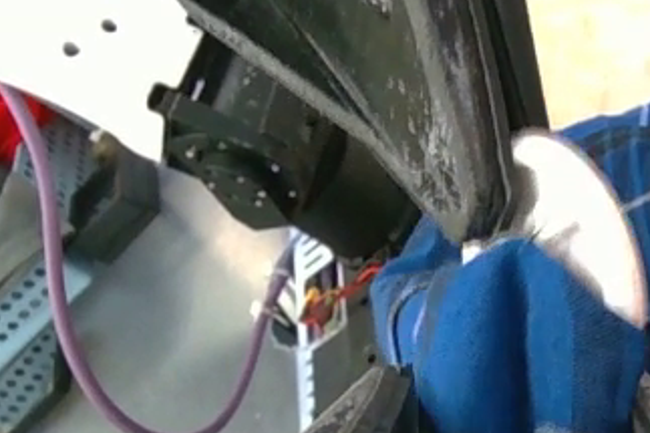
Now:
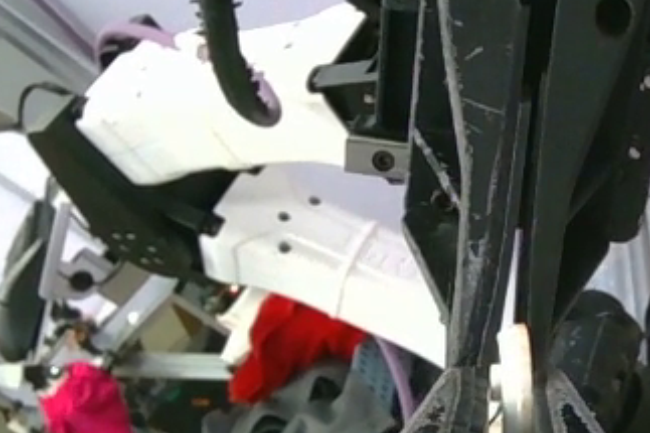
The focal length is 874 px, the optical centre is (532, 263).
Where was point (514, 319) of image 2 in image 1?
moved
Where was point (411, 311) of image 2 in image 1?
[22, 39]
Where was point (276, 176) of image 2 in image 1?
out of view
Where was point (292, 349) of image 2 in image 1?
out of view
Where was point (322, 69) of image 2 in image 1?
out of view
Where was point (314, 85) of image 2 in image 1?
out of view
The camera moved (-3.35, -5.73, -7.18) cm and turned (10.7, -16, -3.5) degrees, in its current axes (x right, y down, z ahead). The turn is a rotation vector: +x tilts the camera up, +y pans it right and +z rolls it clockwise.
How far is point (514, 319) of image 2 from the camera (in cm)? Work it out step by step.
Match in image 1: it moved, so can't triangulate
Depth: about 16.1 cm
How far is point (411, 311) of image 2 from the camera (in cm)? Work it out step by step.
Match in image 1: (22, 39)
Lens distortion: small
Without the rotation = (22, 39) rotated by (-10.7, 16, 3.5) degrees = (327, 203)
Shift in y = 203 - 311 = -108 px
Pixels from centre = 203 - 263 = -60 px
Depth = (focal length * move down - pixels from centre * move ahead) / shift = (874 * (-5.73) - (-60) * (-7.18)) / (-108) = (-5008.02 - 430.8) / (-108) = -5438.82 / (-108) = 50.4 cm
